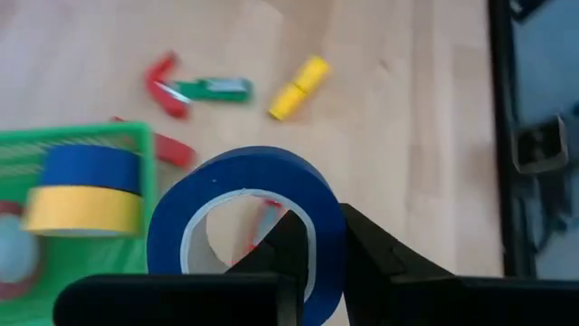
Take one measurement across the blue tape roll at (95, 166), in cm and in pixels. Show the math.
Real size ≈ 2.5 cm
Edges: (90, 185), (94, 145)
Size in pixels = √((94 − 90)² + (185 − 145)²) = 40 px
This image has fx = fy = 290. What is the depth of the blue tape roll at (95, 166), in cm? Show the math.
Distance = focal length × real size / size in pixels = 290 × 2.5 / 40 = 18.1 cm
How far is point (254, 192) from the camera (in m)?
0.080
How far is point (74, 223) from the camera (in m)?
0.166
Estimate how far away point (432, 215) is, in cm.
26.7
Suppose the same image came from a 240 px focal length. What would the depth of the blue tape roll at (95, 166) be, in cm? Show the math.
Distance = focal length × real size / size in pixels = 240 × 2.5 / 40 = 15.0 cm
